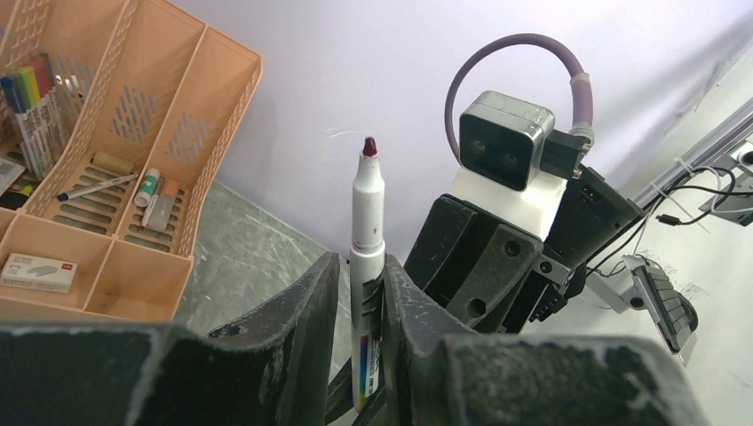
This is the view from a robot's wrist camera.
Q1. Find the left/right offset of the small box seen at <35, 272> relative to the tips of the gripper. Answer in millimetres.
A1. Probably 334 millimetres to the left.

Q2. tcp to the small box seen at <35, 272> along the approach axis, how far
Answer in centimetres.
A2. It's 11 centimetres.

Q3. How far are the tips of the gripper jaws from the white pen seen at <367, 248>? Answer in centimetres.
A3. The white pen seen at <367, 248> is 3 centimetres away.

